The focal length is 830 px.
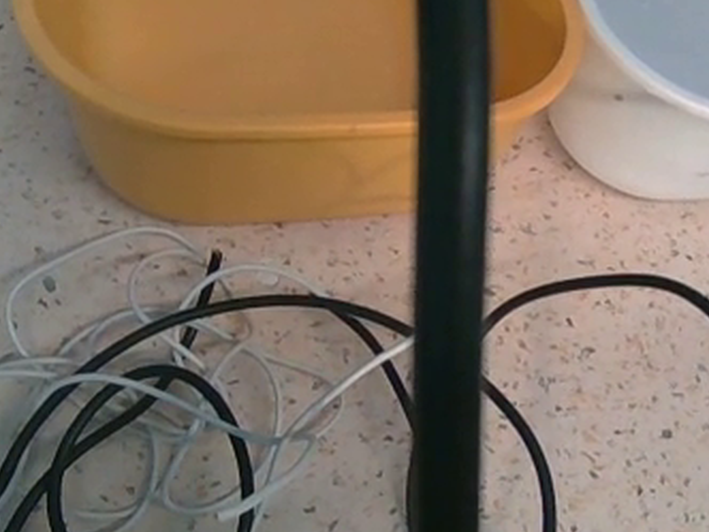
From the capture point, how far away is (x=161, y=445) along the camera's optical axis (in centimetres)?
23.6

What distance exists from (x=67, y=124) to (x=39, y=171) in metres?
0.021

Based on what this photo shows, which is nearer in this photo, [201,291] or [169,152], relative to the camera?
[169,152]

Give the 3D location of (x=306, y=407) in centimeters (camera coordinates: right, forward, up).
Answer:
(-1.4, 24.7, -4.2)

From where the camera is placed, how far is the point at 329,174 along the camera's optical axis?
0.805 feet

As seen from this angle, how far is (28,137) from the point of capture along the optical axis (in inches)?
11.19

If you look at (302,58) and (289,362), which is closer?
(289,362)

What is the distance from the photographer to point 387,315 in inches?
10.27

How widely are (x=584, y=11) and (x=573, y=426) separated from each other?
0.131 m

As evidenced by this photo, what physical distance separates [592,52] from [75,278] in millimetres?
175

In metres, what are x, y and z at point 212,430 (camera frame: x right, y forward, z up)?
(-0.039, 0.240, -0.047)

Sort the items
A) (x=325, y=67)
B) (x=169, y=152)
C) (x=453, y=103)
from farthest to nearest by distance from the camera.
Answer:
(x=325, y=67) > (x=169, y=152) > (x=453, y=103)

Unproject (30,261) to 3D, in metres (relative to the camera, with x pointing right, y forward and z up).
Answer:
(-0.096, 0.261, 0.001)

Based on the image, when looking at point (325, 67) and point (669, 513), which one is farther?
point (325, 67)

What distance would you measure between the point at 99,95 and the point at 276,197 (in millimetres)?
61

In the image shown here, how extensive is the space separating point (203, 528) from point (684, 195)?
0.658 feet

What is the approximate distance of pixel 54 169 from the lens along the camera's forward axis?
0.279 metres

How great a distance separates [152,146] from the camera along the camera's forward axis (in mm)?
226

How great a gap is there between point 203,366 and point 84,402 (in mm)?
33

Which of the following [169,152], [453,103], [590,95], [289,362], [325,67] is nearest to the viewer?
[453,103]

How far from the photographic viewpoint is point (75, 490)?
0.227 metres

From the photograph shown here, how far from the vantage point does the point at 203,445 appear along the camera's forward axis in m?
0.237

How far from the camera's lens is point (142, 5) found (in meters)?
0.319
